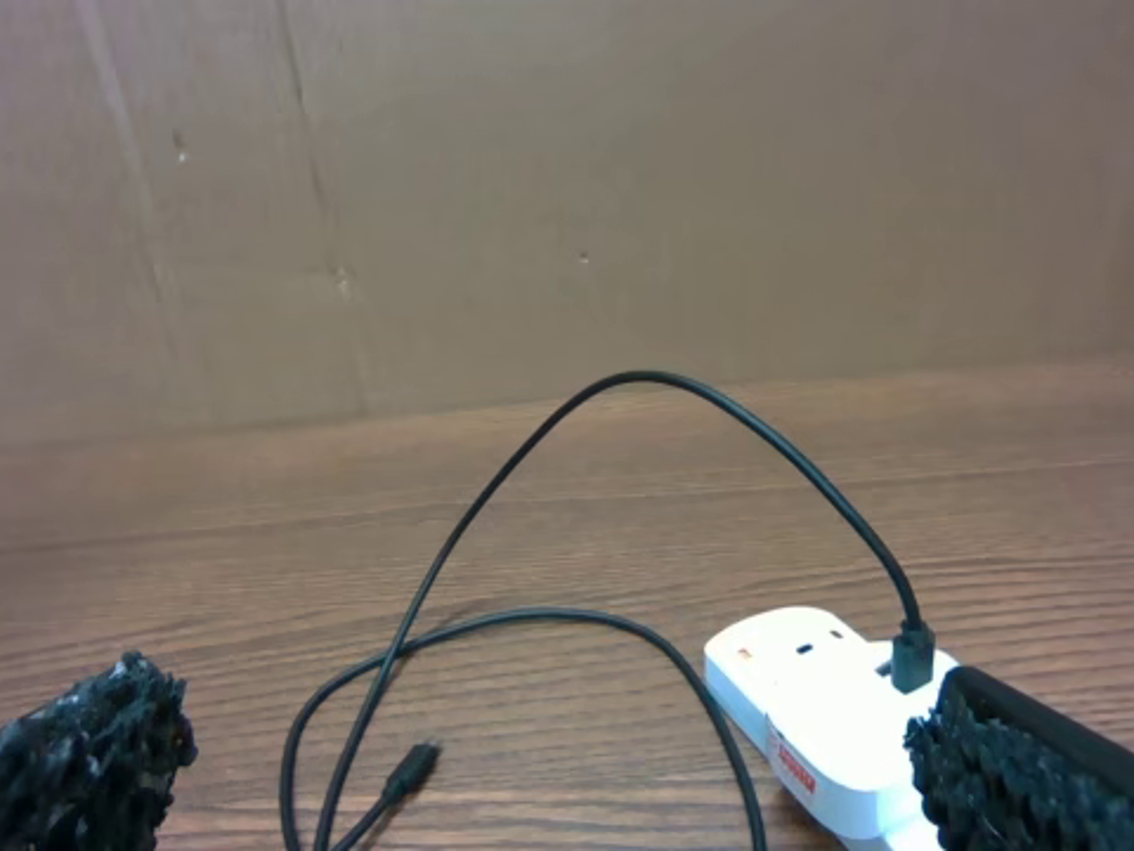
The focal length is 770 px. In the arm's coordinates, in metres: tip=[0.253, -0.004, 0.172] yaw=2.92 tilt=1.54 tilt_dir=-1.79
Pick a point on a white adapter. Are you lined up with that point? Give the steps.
White adapter: pixel (792, 648)
Going straight down, the gripper lands: below the image
Offset right in the image: about 0.078 m
Offset up in the image: about 0.173 m
Image right, in the arm's axes = (cos(yaw), sin(yaw)) = (cos(2.92), sin(2.92)) = (-0.976, 0.220)
Image up, in the arm's axes = (-sin(yaw), cos(yaw)) = (-0.220, -0.976)
Move = offset right * image right + offset up * image up = 0.078 * (-0.976, 0.220) + 0.173 * (-0.220, -0.976) = (-0.114, -0.152) m
Goal = tip + move = (0.253, -0.004) + (-0.114, -0.152) = (0.139, -0.156) m
Distance to move = sqrt((-0.114)^2 + (-0.152)^2) = 0.190 m
Lined up (within 0.02 m)? 0.190 >= 0.02, so no
